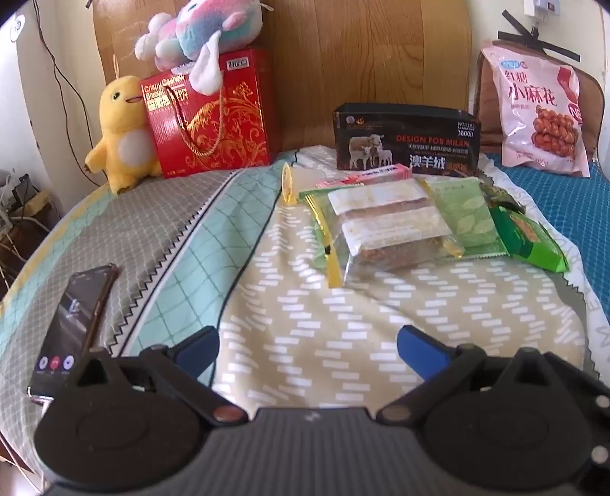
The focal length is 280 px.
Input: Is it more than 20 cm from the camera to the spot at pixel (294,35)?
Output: Yes
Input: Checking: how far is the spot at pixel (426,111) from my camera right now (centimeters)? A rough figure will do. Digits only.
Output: 39
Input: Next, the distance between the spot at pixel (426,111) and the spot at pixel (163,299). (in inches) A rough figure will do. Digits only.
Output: 18
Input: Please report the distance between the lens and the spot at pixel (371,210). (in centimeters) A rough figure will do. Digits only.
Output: 20
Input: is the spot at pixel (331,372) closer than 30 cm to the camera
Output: Yes
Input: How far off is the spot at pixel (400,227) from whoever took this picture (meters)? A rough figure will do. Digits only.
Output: 0.19
